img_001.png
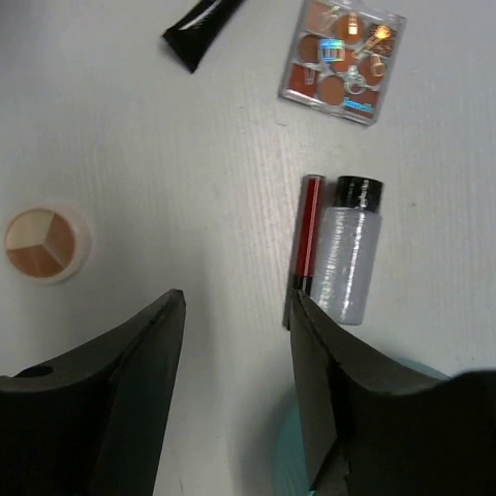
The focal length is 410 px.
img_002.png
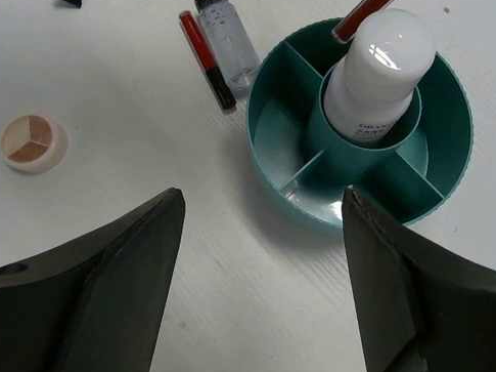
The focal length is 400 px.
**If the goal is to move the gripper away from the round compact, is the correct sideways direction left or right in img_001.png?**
right

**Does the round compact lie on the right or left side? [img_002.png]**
left

